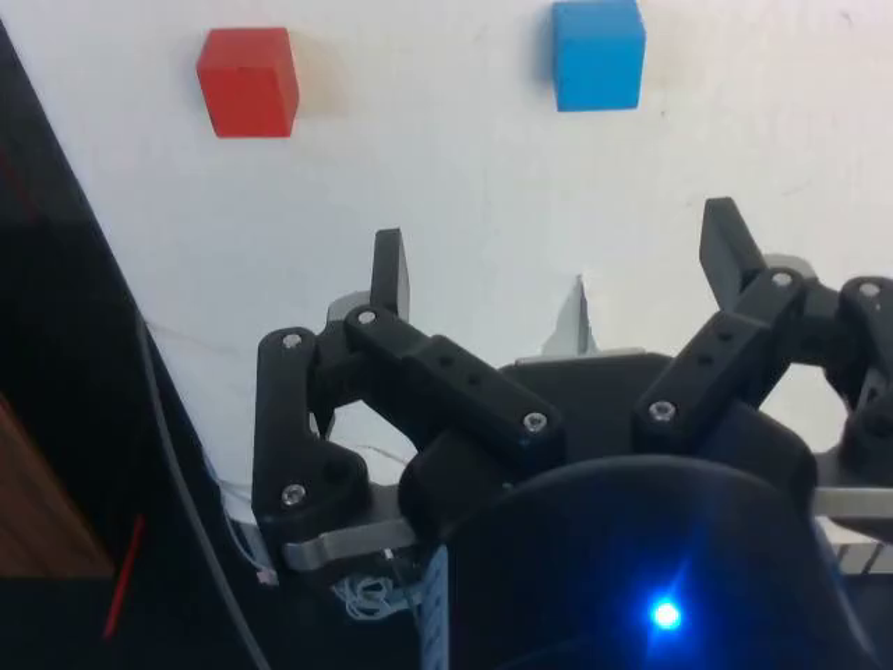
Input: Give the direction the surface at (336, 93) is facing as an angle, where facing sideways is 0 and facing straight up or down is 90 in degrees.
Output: 90°
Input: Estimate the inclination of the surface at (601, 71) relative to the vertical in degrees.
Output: 88°
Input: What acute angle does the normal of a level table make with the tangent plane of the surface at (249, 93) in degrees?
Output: 88°
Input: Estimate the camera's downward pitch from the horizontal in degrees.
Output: 44°
